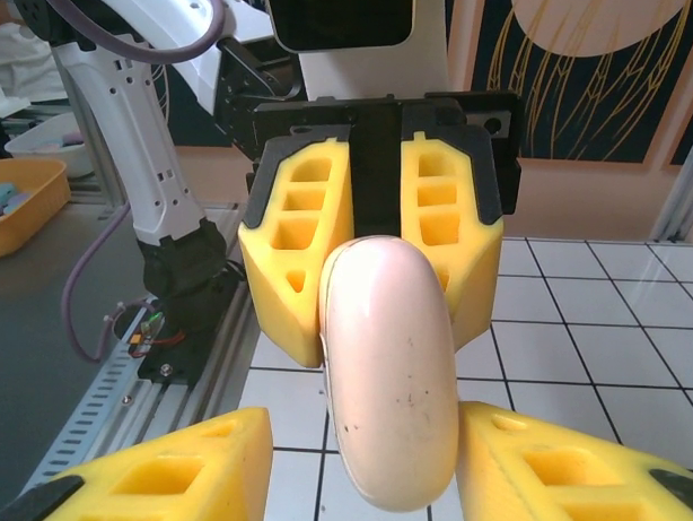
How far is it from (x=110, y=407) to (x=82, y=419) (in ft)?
0.09

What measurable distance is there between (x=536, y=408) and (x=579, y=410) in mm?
46

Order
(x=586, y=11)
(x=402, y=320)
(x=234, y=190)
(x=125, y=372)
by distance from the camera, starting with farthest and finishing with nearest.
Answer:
(x=234, y=190), (x=586, y=11), (x=125, y=372), (x=402, y=320)

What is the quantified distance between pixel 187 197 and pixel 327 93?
13.90 inches

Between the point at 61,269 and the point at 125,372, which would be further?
the point at 61,269

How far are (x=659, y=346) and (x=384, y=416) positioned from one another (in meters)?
0.62

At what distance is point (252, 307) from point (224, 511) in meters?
0.56

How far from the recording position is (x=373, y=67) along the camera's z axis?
154 mm

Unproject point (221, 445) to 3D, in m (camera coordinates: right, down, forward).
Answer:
(-0.020, 0.030, 0.072)

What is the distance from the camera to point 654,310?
1.986ft

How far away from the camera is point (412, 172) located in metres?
0.12

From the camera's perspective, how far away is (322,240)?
0.362ft

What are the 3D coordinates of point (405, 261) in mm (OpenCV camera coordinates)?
(10, 0, 79)

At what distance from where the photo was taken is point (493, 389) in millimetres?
501

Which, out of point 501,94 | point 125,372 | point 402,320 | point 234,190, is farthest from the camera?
point 234,190

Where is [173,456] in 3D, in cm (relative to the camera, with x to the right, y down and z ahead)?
(-2.7, 3.1, 7.0)

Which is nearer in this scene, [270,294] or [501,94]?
[270,294]

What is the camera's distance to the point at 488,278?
10.7 centimetres

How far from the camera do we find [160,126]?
0.44m

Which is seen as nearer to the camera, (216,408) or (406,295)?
(406,295)

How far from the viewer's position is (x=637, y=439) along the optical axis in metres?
0.45

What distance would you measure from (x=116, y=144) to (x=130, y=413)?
27.7cm

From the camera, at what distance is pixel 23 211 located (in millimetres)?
721
